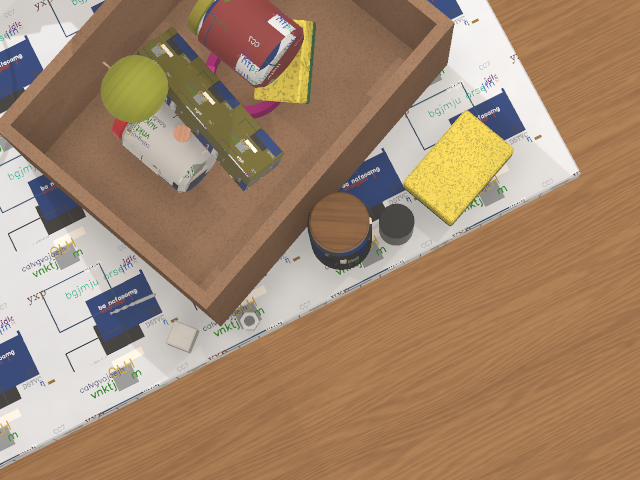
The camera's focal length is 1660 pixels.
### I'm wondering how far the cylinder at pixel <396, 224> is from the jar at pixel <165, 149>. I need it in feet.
roughly 0.9 ft

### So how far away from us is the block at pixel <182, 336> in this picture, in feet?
roughly 6.1 ft

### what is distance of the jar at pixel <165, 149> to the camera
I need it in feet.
roughly 6.1 ft

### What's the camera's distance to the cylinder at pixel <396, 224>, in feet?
roughly 6.1 ft

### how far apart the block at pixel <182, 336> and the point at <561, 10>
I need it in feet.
roughly 3.7 ft

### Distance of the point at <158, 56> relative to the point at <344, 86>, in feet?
roughly 0.8 ft

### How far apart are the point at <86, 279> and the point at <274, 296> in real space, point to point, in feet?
roughly 0.7 ft

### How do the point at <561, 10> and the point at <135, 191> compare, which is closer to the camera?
the point at <135, 191>

